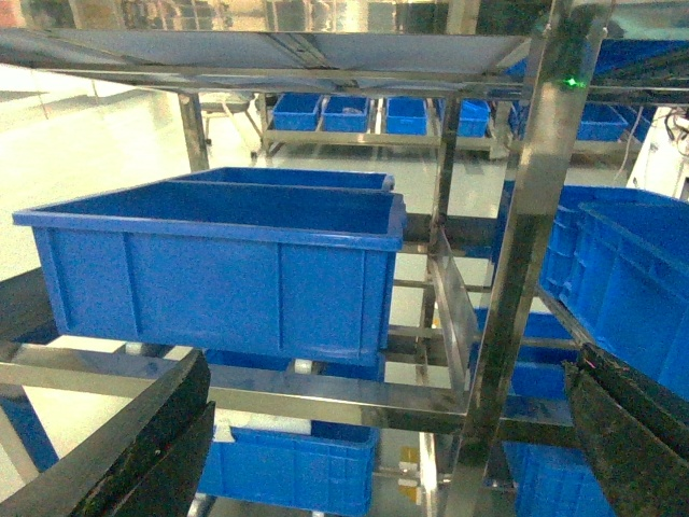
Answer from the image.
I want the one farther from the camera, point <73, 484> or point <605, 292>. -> Point <605, 292>
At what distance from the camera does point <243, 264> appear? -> 504 millimeters
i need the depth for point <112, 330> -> 566 millimeters
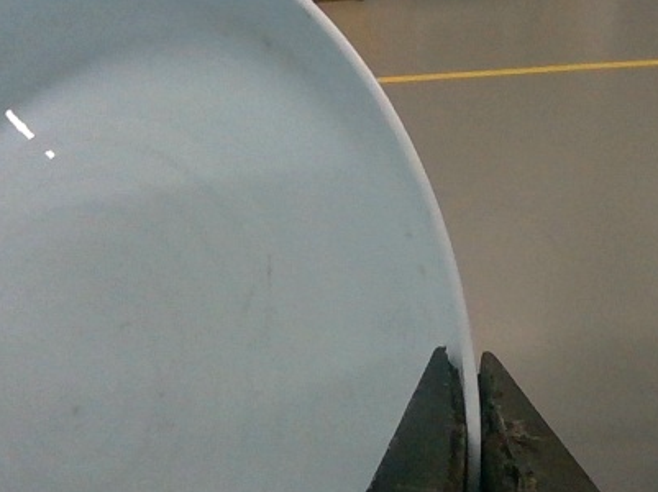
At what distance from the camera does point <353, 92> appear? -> 99 millimeters
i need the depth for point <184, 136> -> 134 millimeters
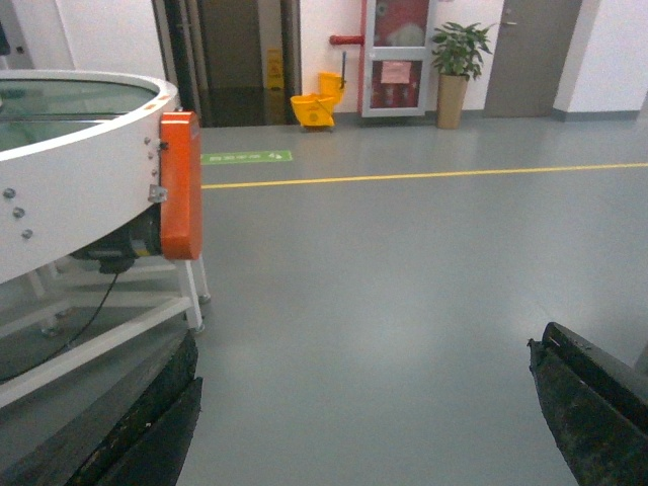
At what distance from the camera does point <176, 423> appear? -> 86 millimeters
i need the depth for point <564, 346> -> 90 millimeters
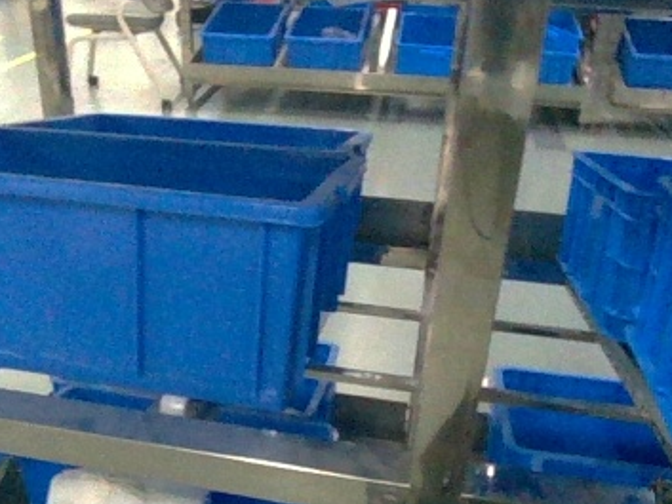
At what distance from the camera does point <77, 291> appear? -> 595 millimeters
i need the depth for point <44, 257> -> 592 millimeters
